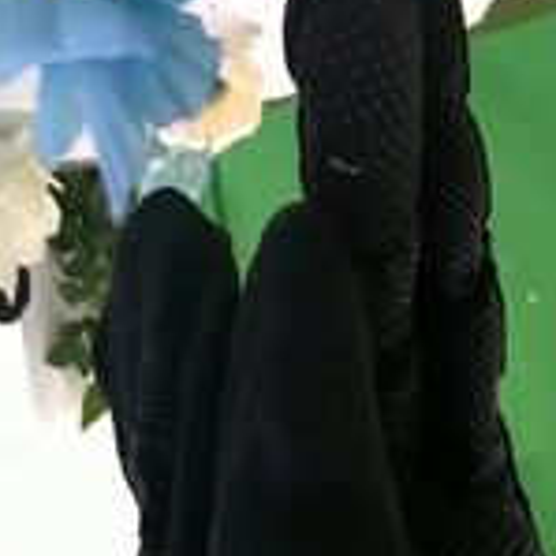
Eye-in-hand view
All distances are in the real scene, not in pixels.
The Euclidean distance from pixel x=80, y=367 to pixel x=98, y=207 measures 2 ft.
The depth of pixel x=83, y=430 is 10 ft.
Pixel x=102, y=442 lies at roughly 11 ft from the camera.
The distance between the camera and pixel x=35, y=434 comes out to 9 ft.
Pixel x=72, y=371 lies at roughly 10 ft from the camera.
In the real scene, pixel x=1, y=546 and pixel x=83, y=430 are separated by 2 ft, point to point.
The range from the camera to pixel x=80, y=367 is 10 ft.
